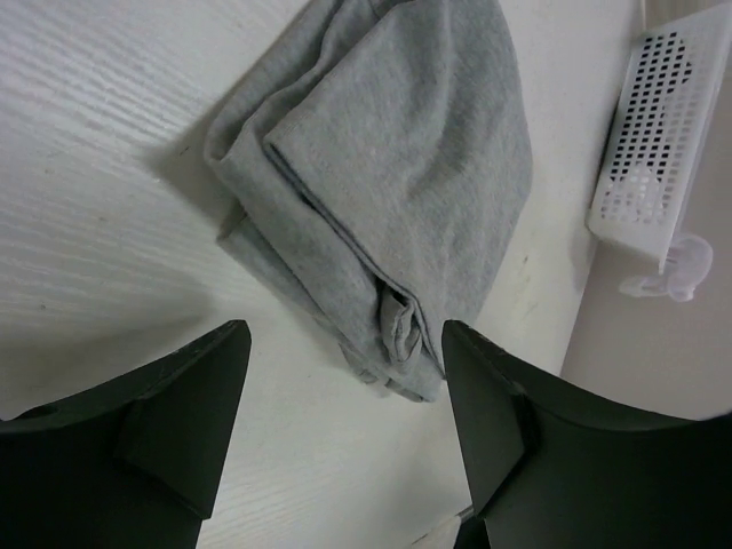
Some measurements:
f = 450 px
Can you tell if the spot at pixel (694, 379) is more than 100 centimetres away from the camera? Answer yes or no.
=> no
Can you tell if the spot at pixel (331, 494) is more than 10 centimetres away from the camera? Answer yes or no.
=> yes
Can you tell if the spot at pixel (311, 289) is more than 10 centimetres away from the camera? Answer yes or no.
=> yes
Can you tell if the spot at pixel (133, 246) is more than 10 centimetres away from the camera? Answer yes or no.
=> yes
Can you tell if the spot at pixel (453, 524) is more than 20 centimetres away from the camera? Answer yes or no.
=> yes
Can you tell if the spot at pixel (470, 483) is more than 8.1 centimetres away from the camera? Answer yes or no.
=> yes
